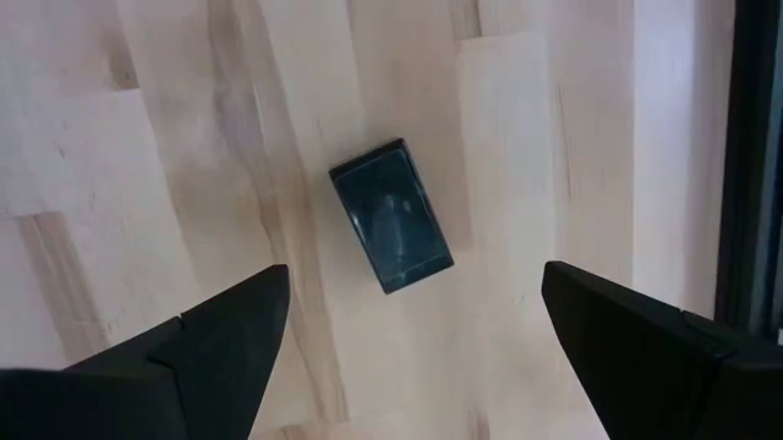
<question>is the small black block thinner than 0.02 meters across
Answer yes or no.</question>
<answer>no</answer>
<question>What is the depth value of the small black block, in metres? Round it. Tell me briefly.</question>
<answer>The z-distance from the camera to the small black block is 0.17 meters.</answer>
<question>Can u tell how long the small black block is
Measure in metres. Round it. Tell me briefly.</question>
<answer>The estimate for the length of the small black block is 0.06 meters.</answer>
